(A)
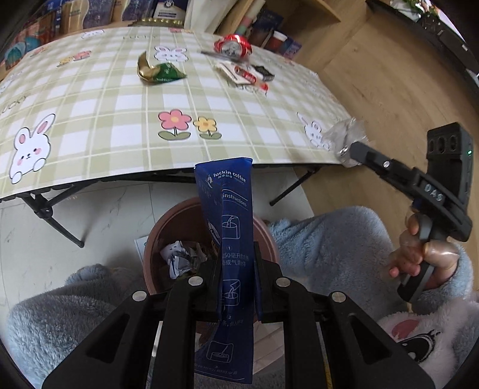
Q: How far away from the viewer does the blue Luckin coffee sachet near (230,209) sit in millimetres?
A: roughly 97mm
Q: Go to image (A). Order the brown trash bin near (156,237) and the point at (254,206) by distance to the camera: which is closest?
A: the brown trash bin near (156,237)
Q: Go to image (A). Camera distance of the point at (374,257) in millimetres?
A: roughly 254mm
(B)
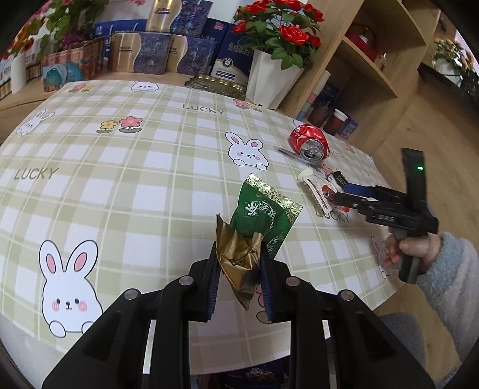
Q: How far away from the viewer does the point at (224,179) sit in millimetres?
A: roughly 242mm
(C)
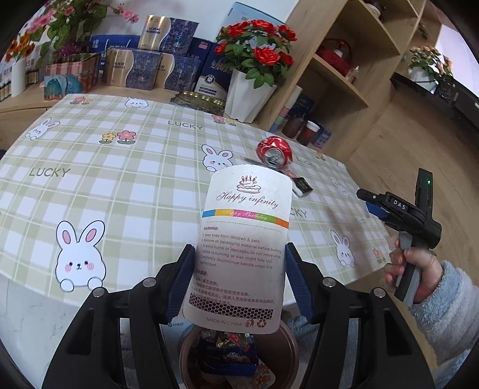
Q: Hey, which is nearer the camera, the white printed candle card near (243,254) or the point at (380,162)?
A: the white printed candle card near (243,254)
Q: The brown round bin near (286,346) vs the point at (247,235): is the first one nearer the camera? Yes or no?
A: no
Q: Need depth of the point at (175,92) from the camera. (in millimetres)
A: roughly 664mm
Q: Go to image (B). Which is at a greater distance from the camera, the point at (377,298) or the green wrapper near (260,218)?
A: the point at (377,298)
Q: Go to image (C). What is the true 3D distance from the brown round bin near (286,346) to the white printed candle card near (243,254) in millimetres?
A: roughly 392mm
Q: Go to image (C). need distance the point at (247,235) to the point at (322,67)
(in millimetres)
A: roughly 750mm
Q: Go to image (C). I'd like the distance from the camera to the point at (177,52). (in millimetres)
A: roughly 530mm
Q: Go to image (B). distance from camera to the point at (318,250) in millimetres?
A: roughly 222mm
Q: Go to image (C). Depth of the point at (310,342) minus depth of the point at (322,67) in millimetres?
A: roughly -150mm
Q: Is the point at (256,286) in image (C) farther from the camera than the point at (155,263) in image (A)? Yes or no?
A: no
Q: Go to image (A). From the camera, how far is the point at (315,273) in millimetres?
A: roughly 349mm
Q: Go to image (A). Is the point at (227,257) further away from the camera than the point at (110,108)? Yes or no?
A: no
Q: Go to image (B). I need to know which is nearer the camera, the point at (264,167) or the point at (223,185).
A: the point at (223,185)
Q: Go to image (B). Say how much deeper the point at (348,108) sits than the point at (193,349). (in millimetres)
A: roughly 661mm
